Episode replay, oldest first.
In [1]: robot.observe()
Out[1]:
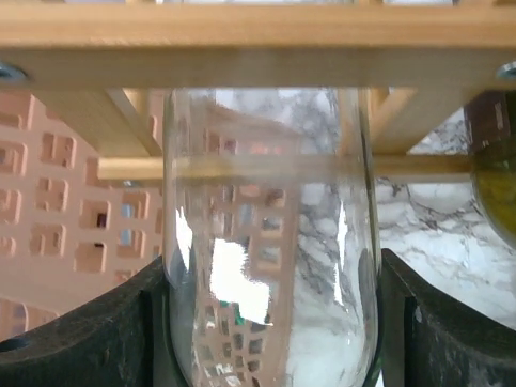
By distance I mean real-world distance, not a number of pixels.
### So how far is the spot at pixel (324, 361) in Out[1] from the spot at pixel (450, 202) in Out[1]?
The spot at pixel (324, 361) in Out[1] and the spot at pixel (450, 202) in Out[1] sit about 0.178 meters from each other.

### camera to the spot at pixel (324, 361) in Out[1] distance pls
From where the picture was taken, the spot at pixel (324, 361) in Out[1] is about 0.107 meters away.

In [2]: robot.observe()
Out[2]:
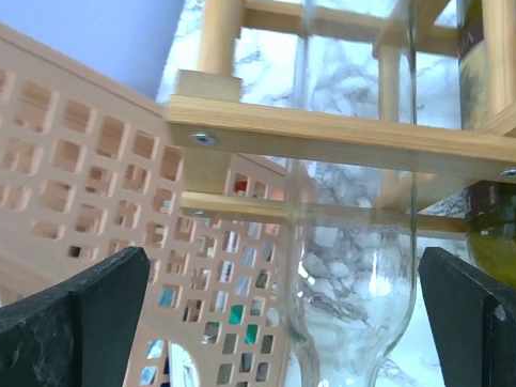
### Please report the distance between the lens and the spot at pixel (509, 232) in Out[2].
The image puts the spot at pixel (509, 232) in Out[2] at a depth of 0.192 meters.

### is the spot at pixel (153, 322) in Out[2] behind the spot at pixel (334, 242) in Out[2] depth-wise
yes

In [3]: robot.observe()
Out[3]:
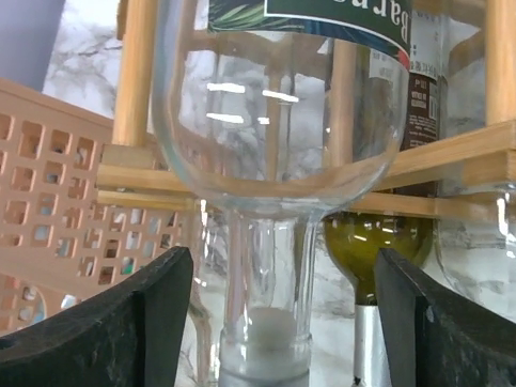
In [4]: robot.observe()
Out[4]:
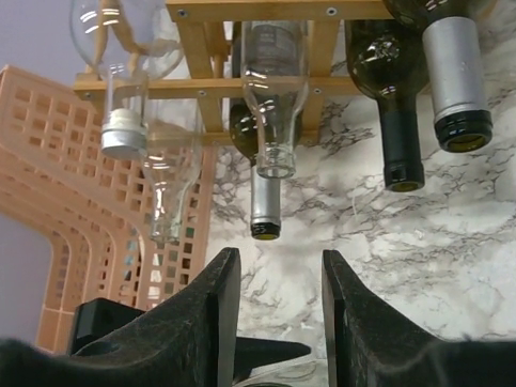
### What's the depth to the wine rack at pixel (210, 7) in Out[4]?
The wine rack at pixel (210, 7) in Out[4] appears at a camera distance of 0.321 meters.

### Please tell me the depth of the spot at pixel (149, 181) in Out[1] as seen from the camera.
The spot at pixel (149, 181) in Out[1] is at a depth of 0.191 meters.

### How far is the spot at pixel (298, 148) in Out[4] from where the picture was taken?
The spot at pixel (298, 148) in Out[4] has a depth from the camera of 0.546 meters.

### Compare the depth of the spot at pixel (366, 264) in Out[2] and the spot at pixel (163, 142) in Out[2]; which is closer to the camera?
Between the spot at pixel (163, 142) in Out[2] and the spot at pixel (366, 264) in Out[2], the nearer to the camera turns out to be the spot at pixel (366, 264) in Out[2].

